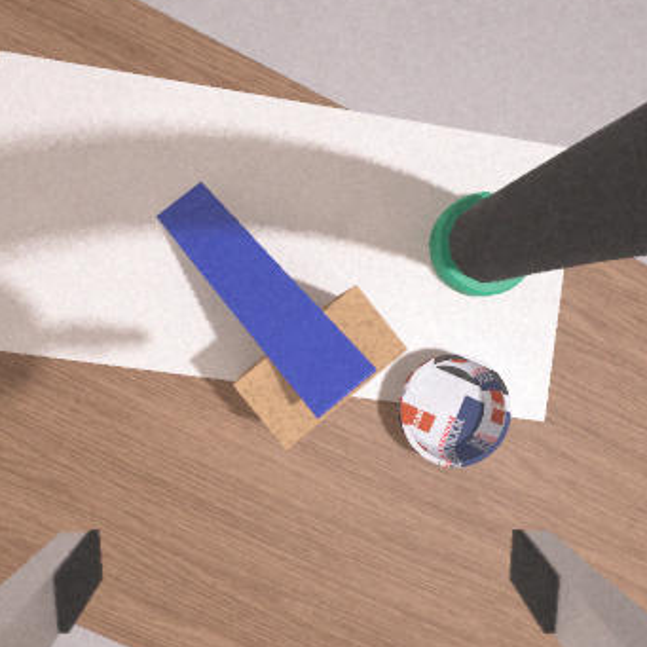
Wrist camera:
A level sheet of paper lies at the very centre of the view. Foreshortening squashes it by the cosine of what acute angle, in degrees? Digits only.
7
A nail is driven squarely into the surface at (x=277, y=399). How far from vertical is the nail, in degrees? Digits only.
0
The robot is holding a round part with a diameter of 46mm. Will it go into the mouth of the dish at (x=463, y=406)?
Yes.
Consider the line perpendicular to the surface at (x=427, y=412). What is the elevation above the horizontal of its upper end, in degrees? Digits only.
90
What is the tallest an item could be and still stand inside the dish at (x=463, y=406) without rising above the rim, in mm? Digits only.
27
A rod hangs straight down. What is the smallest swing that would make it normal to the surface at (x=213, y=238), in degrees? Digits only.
31
